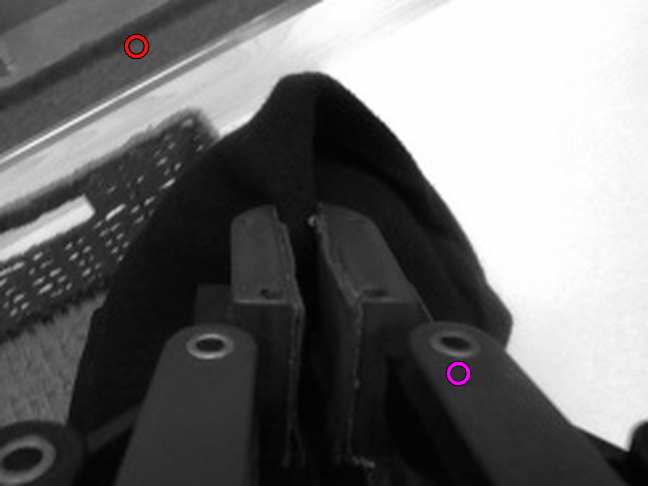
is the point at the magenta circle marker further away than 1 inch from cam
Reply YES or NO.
YES
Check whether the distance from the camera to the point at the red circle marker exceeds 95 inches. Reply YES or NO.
NO
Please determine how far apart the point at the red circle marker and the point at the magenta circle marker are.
roughly 58.6 inches
